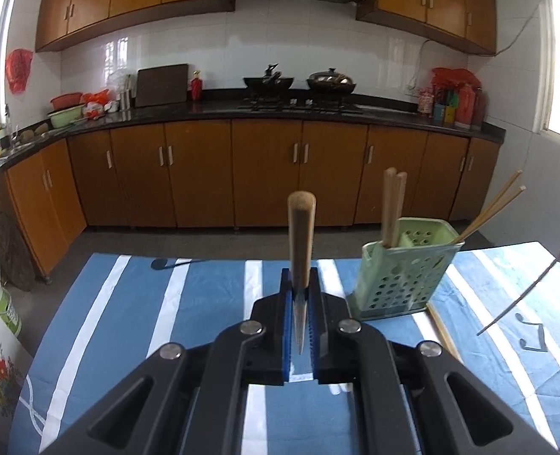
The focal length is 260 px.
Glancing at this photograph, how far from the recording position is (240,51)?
153.0 centimetres

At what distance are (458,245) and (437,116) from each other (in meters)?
1.900

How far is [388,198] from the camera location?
0.712ft

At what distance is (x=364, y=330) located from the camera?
74 millimetres

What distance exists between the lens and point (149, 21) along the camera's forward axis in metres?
1.307

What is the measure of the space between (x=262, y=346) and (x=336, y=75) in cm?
161.9

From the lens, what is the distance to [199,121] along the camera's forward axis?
126.1 cm

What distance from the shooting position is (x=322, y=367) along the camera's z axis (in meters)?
0.067

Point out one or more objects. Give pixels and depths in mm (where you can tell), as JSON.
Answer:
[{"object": "wooden chopstick", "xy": [300, 228]}, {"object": "green perforated utensil holder", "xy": [401, 276], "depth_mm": 315}, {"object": "blue striped tablecloth", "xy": [139, 318], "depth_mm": 344}]

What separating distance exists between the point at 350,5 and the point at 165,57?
1.437 meters

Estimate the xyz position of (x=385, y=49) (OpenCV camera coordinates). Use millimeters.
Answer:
(783, -1353, 1531)

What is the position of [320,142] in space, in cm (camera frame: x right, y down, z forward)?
(22.1, -46.5, 137.1)

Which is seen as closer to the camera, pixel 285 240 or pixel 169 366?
pixel 169 366

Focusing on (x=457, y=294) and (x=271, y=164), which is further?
(x=271, y=164)

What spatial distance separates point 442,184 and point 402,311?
5.111 ft

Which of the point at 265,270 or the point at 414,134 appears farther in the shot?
the point at 414,134

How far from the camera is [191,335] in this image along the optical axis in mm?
331

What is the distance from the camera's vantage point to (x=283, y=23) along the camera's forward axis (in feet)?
4.687
